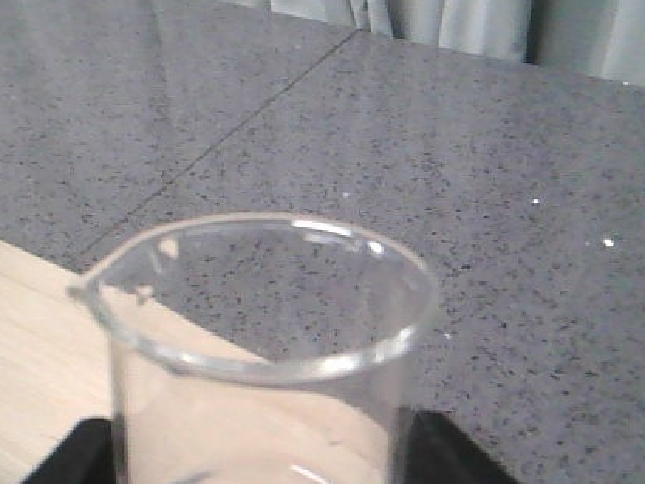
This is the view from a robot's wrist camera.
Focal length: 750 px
- pixel <359, 467> distance to camera: 3.7 inches
- point-to-point distance pixel <85, 220>–pixel <255, 286>: 5.9 inches
- lens-to-pixel <472, 242> distance: 14.5 inches
- deeper object, pixel <255, 286> vs pixel <85, 220>: pixel <85, 220>
- viewer distance to pixel <30, 136>: 17.8 inches
